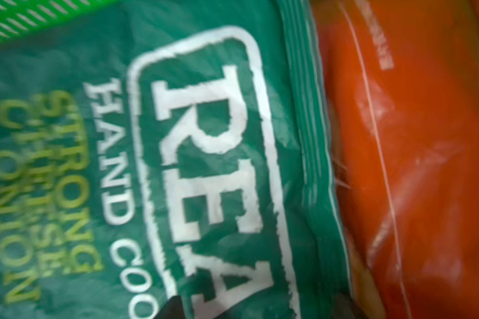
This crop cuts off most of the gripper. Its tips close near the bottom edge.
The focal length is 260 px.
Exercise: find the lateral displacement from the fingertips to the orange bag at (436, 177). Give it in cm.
About 5.8 centimetres right, I think.
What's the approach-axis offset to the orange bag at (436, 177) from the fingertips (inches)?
Roughly 0.5 inches ahead of the tips.
